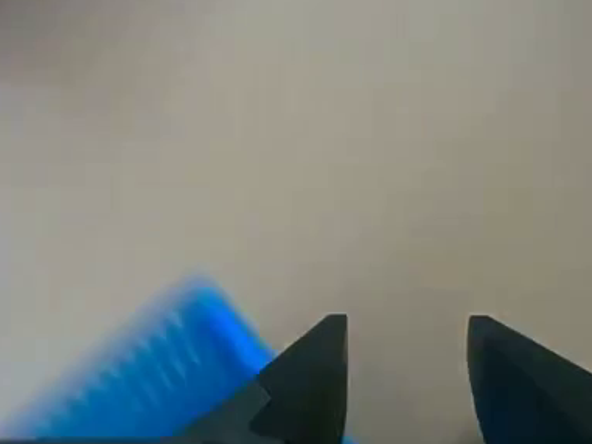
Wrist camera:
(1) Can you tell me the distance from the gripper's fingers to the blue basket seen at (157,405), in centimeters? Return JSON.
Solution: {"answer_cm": 15.8}
